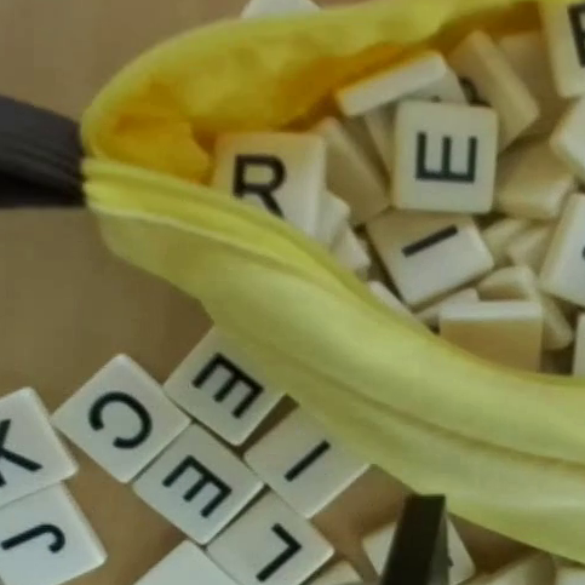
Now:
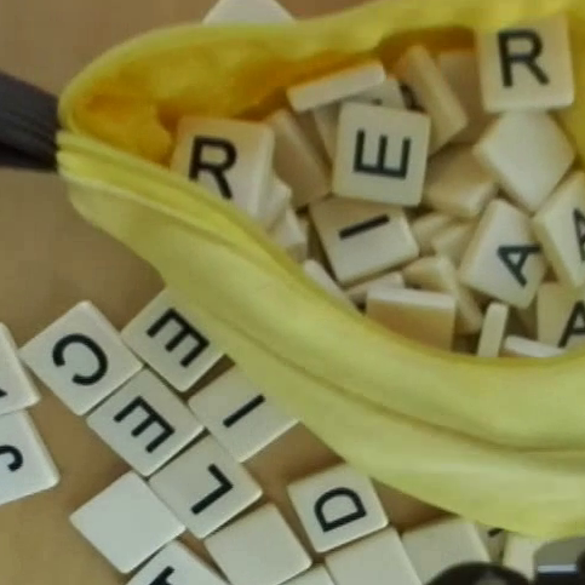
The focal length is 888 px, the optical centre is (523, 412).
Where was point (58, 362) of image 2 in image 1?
[96, 426]
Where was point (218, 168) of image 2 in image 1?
[265, 189]
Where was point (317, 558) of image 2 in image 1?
out of view
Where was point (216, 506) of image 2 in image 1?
[284, 571]
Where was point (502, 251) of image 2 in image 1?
out of view
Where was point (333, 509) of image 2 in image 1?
hidden
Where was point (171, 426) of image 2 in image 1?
[227, 486]
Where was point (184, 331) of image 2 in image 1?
[234, 377]
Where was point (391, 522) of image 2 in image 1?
[479, 571]
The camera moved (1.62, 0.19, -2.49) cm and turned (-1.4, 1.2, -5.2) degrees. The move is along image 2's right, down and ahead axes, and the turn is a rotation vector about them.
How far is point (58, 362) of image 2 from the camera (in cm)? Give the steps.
Match in image 1: (96, 426)
Lens distortion: small
Corrected for the turn = (96, 426) rotated by (1.4, -1.2, 5.2) degrees = (74, 364)
Parallax in x = 74 - 58 = 16 px
Pixels from centre = 74 - 523 = -449 px
Depth = (focal length × move right - pixels from centre × move ahead) / parallax = (888 × 1.62 - (-449) × (-2.49)) / 16 = (1438.56 - 1118.01) / 16 = 320.55 / 16 = 20.0 cm
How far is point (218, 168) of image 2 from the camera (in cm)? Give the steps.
Match in image 1: (265, 189)
Lens distortion: small
Corrected for the turn = (265, 189) rotated by (1.4, -1.2, 5.2) degrees = (266, 141)
Parallax in x = 266 - 218 = 48 px
Pixels from centre = 266 - 523 = -257 px
Depth = (focal length × move right - pixels from centre × move ahead) / parallax = (888 × 1.62 - (-257) × (-2.49)) / 48 = (1438.56 - 639.93) / 48 = 798.63 / 48 = 16.6 cm
